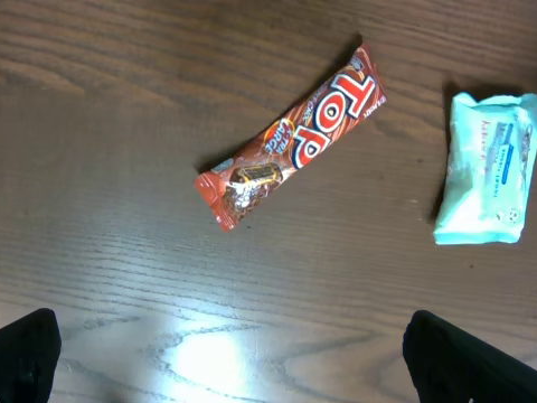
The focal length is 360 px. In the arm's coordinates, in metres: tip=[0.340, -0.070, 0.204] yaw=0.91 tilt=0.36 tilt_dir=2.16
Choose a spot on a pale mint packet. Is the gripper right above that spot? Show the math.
Pale mint packet: pixel (497, 122)
Going straight down, the gripper lands at: (198, 213)
Offset right in the image ≈ 0.246 m
Offset up in the image ≈ 0.079 m
Image right, in the arm's axes = (cos(yaw), sin(yaw)) = (cos(0.91), sin(0.91)) = (0.614, 0.790)
Image up, in the arm's axes = (-sin(yaw), cos(yaw)) = (-0.790, 0.614)
Move = offset right × image right + offset up × image up = 0.246 × (0.614, 0.790) + 0.079 × (-0.790, 0.614) = (0.089, 0.243) m
Goal = tip + move = (0.340, -0.070) + (0.089, 0.243) = (0.429, 0.173) m
Distance to move = √(0.089² + 0.243²) = 0.259 m
Lined up (within 0.02 m)? 0.259 ≥ 0.02, so no
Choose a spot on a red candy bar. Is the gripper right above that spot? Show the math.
Red candy bar: pixel (245, 178)
Going straight down, the gripper lands at: (198, 213)
Offset right in the image ≈ 0.035 m
Offset up in the image ≈ 0.031 m
Image right, in the arm's axes = (cos(yaw), sin(yaw)) = (cos(0.91), sin(0.91)) = (0.614, 0.790)
Image up, in the arm's axes = (-sin(yaw), cos(yaw)) = (-0.790, 0.614)
Move = offset right × image right + offset up × image up = 0.035 × (0.614, 0.790) + 0.031 × (-0.790, 0.614) = (-0.003, 0.047) m
Goal = tip + move = (0.340, -0.070) + (-0.003, 0.047) = (0.337, -0.023) m
Distance to move = √((-0.003)² + 0.047²) = 0.047 m
Lined up (within 0.02 m)? 0.047 ≥ 0.02, so no
